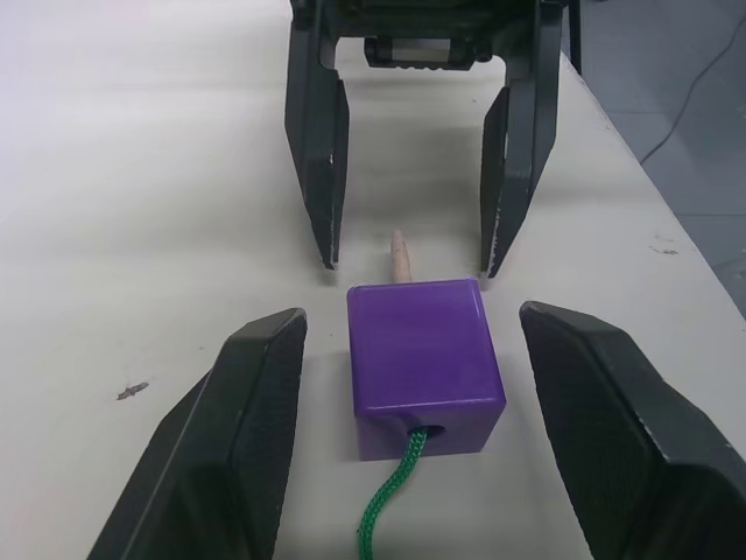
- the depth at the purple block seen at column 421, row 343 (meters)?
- I'd estimate 0.090 meters.
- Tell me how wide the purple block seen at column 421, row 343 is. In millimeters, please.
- About 27 millimeters.
